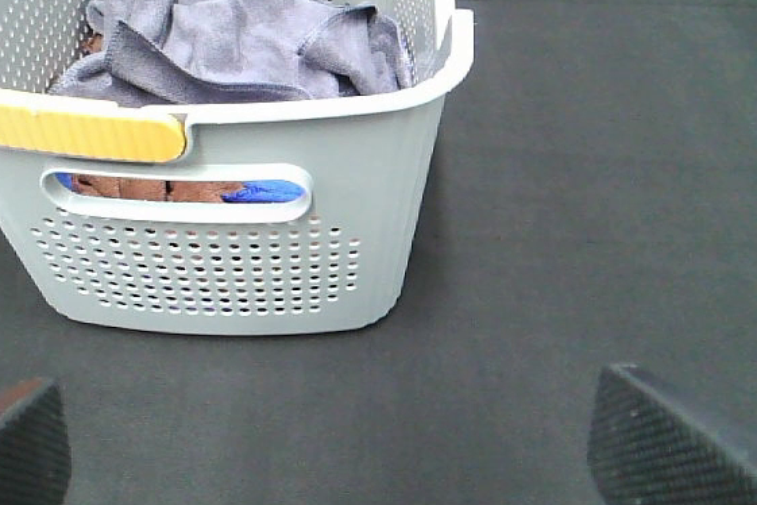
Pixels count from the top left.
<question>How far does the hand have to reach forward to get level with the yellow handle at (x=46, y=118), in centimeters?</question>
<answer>16.4 cm.</answer>
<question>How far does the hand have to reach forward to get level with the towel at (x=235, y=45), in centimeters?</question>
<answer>41.2 cm.</answer>
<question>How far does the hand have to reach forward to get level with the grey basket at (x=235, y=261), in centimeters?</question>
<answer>21.8 cm.</answer>
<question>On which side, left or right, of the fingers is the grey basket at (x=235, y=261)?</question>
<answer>Left.</answer>
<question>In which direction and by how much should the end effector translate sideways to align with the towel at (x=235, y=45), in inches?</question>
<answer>Left: 2.4 in.</answer>
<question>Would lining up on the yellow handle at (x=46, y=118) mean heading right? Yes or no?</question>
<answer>No.</answer>
